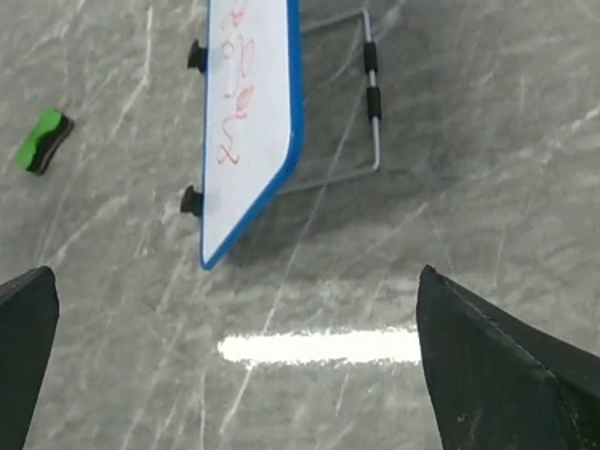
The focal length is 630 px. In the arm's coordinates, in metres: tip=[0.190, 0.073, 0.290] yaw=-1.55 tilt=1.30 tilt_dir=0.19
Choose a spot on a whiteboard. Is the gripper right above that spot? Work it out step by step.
Whiteboard: pixel (252, 77)
Going straight down, the gripper lands at: (508, 389)
Offset right in the image ≈ -0.112 m
Offset up in the image ≈ 0.195 m
Image right, in the arm's axes = (cos(yaw), sin(yaw)) = (cos(-1.55), sin(-1.55)) = (0.021, -1.000)
Image up, in the arm's axes = (-sin(yaw), cos(yaw)) = (1.000, 0.021)
Move = offset right * image right + offset up * image up = -0.112 * (0.021, -1.000) + 0.195 * (1.000, 0.021) = (0.193, 0.116) m
New position = tip + move = (0.190, 0.073) + (0.193, 0.116) = (0.383, 0.189) m
Length of the move = sqrt(0.193^2 + 0.116^2) = 0.225 m
Lined up (within 0.02 m)? 0.225 >= 0.02, so no
